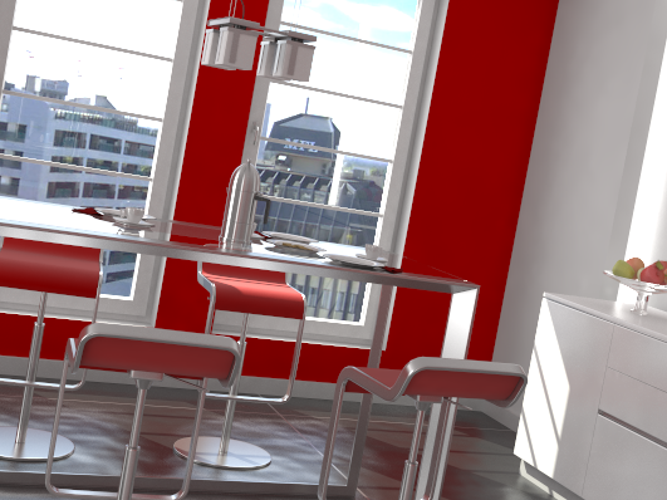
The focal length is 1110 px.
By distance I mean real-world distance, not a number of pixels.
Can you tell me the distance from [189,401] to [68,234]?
248cm

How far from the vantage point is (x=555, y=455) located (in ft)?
16.2

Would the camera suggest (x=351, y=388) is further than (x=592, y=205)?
No

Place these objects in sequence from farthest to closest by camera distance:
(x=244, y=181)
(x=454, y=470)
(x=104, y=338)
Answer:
(x=454, y=470) > (x=244, y=181) > (x=104, y=338)

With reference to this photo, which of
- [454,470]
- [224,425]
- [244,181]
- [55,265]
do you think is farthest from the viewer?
[454,470]

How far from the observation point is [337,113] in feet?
20.0

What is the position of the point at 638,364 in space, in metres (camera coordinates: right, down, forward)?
(1.24, 0.47, 4.45)

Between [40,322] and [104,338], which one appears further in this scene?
[40,322]

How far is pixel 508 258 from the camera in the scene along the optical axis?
21.2 ft

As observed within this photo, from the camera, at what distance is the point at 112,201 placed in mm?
5771

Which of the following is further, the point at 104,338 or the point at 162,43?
the point at 162,43

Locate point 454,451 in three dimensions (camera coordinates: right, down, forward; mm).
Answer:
(598, 997, 5508)

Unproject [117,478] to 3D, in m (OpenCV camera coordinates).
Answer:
(-0.79, 0.83, 4.19)

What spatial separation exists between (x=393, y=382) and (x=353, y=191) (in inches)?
121

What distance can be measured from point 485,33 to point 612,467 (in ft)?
8.88

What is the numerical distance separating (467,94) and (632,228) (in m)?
1.21

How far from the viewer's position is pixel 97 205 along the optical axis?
226 inches

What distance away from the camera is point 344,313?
6295 mm

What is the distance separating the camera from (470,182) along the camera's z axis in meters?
6.30

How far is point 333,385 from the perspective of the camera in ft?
20.3

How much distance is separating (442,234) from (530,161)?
68 centimetres

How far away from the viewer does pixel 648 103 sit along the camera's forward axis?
552 cm

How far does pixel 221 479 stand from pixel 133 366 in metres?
1.74
